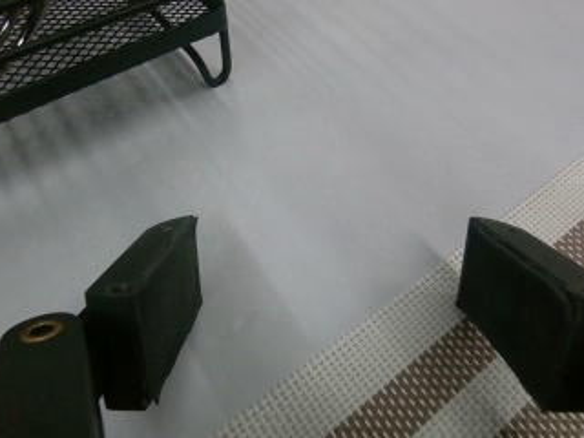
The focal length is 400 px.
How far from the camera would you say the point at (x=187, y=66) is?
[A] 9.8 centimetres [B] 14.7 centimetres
[B] 14.7 centimetres
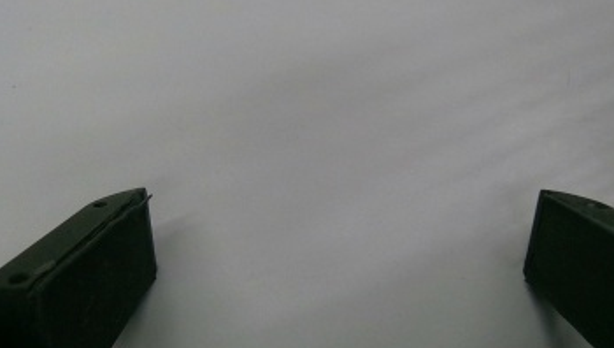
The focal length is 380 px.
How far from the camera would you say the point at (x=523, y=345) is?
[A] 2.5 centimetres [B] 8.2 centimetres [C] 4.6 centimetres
[B] 8.2 centimetres
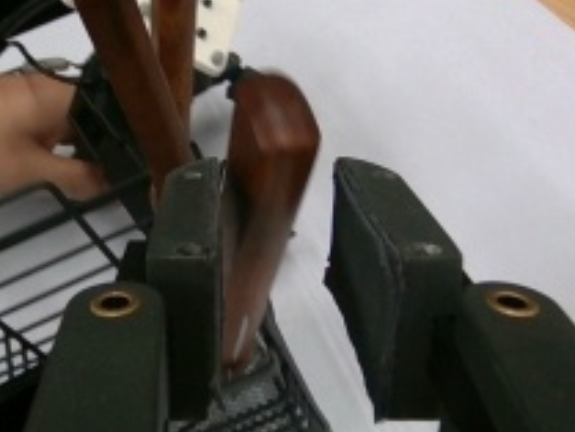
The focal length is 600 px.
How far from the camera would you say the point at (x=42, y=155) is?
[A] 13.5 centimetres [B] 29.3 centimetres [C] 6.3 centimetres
[B] 29.3 centimetres
